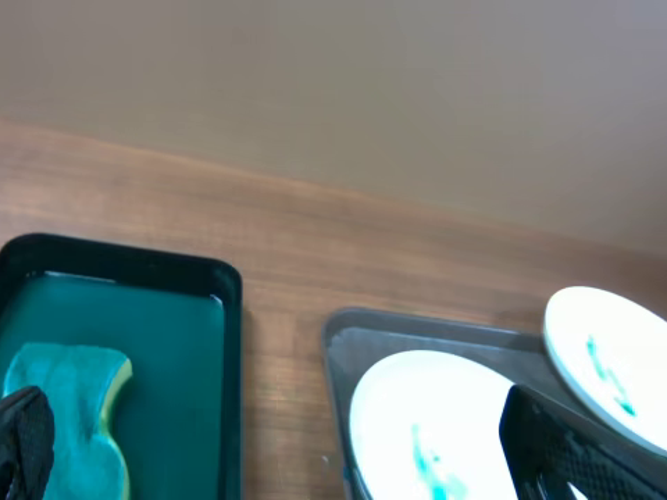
distance from camera to the green sponge? Answer in a sentence.
=> The camera is 0.27 m from the green sponge.
Looking at the image, is the green sponge situated on the gripper's left or right? Tell me briefly.
=> Confirmed: left.
Is the tray at (x=68, y=290) positioned to the left or right of the gripper in this frame? Tell me briefly.
=> Easy: left.
